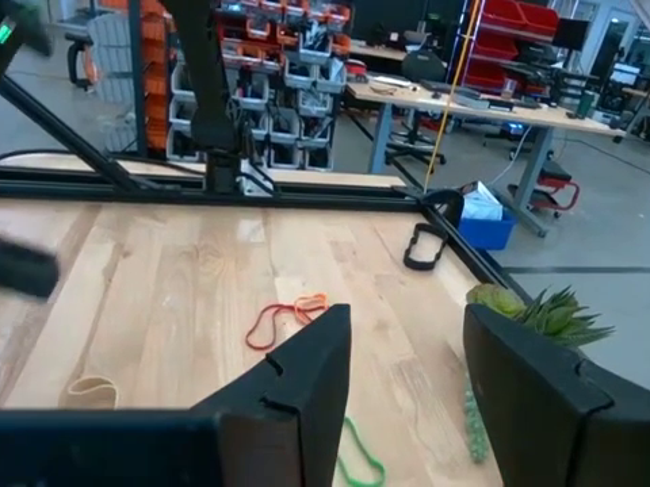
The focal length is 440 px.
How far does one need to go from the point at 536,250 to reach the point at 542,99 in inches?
50.12

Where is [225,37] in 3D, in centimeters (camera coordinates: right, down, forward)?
(-45.4, -95.3, 206.6)

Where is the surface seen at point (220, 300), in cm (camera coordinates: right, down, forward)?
(-12.0, 6.7, 52.0)

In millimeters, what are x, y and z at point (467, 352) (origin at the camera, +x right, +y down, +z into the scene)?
(34, 26, 101)

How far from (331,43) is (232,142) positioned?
1610mm

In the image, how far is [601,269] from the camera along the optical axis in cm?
243.7

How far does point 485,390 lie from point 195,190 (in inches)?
27.37

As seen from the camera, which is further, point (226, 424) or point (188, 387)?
point (188, 387)

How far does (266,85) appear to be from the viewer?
6.950 ft

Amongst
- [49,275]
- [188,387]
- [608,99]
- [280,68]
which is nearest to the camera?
[49,275]

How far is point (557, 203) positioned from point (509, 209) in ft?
1.31

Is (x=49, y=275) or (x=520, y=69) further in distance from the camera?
(x=520, y=69)

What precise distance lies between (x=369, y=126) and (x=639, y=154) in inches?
142.16

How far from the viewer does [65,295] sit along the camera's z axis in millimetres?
496

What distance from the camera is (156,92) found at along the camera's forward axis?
2354 mm

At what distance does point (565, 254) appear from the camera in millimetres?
2535

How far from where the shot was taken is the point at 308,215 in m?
0.74

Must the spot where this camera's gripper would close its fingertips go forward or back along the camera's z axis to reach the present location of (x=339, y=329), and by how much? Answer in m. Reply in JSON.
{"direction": "back", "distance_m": 0.019}

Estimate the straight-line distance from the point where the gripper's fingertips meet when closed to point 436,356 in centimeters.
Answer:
40.0

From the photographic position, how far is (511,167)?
3.57 m

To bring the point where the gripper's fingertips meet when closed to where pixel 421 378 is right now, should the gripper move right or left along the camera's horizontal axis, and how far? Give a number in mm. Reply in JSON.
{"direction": "right", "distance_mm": 81}

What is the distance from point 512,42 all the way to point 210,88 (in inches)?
153.08

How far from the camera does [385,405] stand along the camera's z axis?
0.41 metres

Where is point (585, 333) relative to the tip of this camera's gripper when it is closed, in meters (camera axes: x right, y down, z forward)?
(0.230, 0.068, 0.291)

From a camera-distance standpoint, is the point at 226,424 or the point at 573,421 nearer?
the point at 226,424

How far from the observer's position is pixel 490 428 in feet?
0.28

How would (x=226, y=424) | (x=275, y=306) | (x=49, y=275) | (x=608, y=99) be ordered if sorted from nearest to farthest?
(x=226, y=424)
(x=49, y=275)
(x=275, y=306)
(x=608, y=99)
